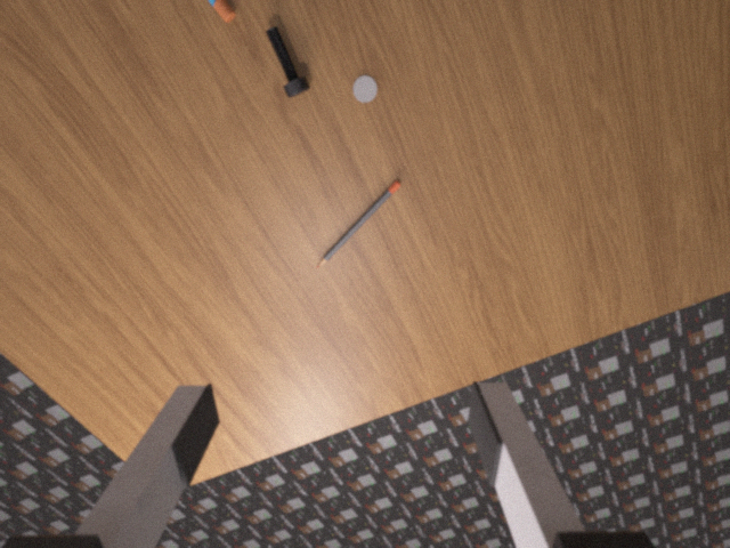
Question: Work out whether the point at (273,188) or the bolt at pixel (286,65) is the more distant one.
Answer: Probably the point at (273,188).

Question: Work out whether the coin at pixel (365,89) or the point at (144,247) is the more distant one.
Answer: Probably the point at (144,247).

Question: Work out whether the pencil at pixel (361,222) or the point at (288,32) is the more distant one.
Answer: Probably the pencil at pixel (361,222).

